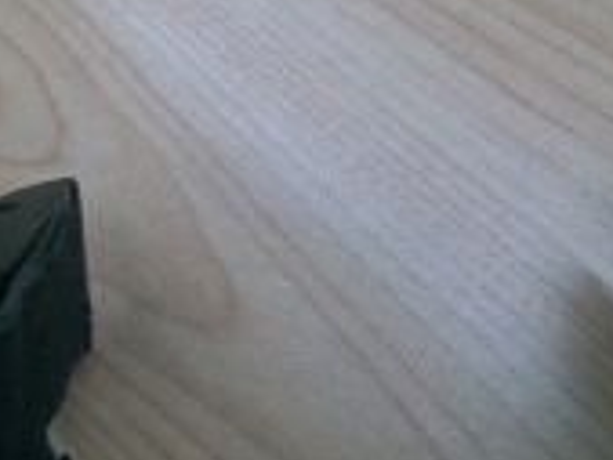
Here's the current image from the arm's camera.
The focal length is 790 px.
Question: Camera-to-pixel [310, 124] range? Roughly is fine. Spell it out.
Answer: One hundred nineteen millimetres

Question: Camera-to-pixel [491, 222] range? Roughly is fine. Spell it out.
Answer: One hundred twelve millimetres

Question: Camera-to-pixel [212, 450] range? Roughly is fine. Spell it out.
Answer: Ninety-eight millimetres

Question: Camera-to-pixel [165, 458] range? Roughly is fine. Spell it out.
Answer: Ninety-eight millimetres

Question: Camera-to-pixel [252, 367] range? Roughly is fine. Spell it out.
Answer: One hundred three millimetres

